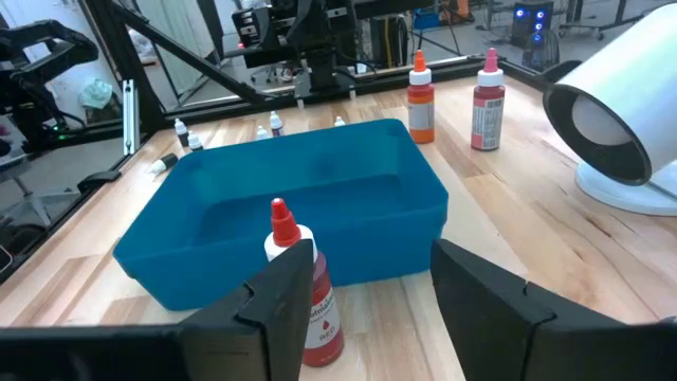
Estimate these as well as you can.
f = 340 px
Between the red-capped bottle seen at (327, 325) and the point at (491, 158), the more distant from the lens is the point at (491, 158).
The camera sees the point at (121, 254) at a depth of 27cm.
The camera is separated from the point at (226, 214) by 40cm.
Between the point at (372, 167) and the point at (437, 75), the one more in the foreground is the point at (372, 167).
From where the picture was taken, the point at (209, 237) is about 37cm away.
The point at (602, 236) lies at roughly 29cm from the camera.
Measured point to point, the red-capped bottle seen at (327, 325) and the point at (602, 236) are 24cm apart.
